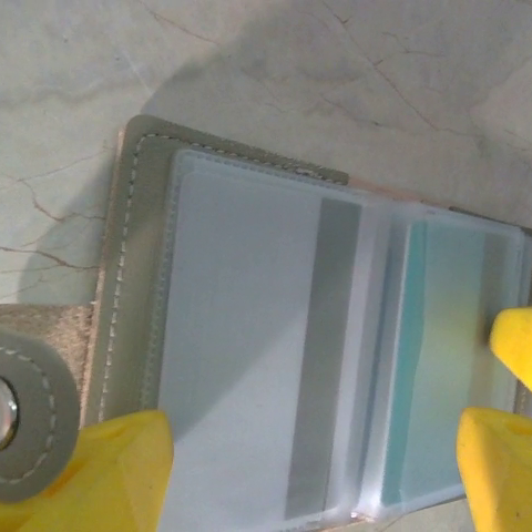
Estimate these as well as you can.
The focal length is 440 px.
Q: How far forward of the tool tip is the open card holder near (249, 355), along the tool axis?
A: 0.7 inches.
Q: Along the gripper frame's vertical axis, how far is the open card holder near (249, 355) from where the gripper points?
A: Up by 0.3 inches.
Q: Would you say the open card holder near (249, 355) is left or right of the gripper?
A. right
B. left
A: B. left
